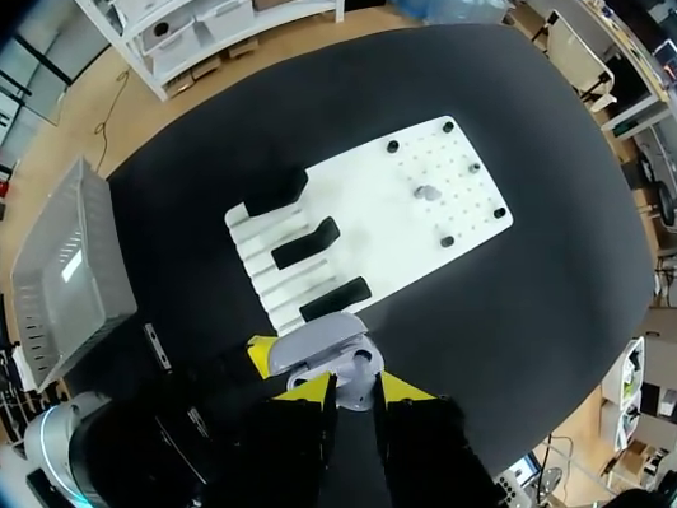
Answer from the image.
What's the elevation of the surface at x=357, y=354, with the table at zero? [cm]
15.4
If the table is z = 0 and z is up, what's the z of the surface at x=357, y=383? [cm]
16.2
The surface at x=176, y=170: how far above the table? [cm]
0.0
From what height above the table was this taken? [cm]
27.4
